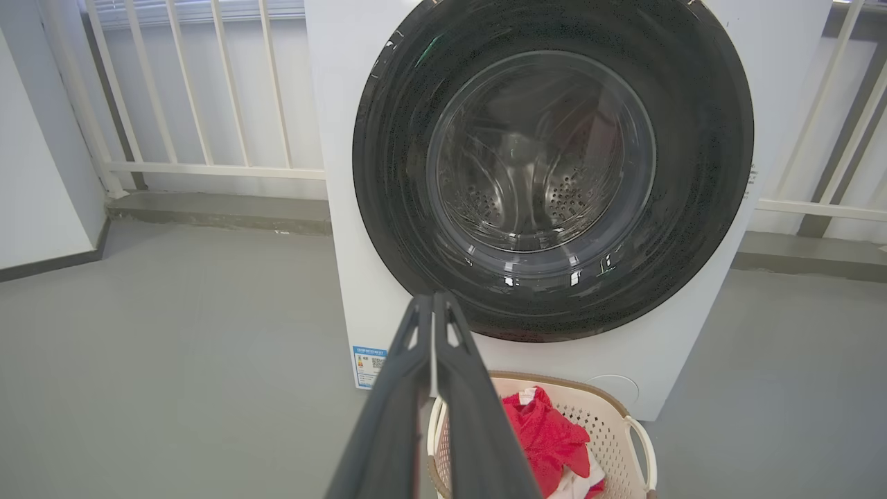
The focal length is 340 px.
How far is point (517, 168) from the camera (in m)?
0.457
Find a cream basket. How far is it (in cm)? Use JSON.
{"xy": [586, 404], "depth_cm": 50.9}
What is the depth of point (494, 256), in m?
0.497
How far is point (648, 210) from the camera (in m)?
0.405
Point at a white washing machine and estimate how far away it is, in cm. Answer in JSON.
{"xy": [552, 130], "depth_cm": 42.3}
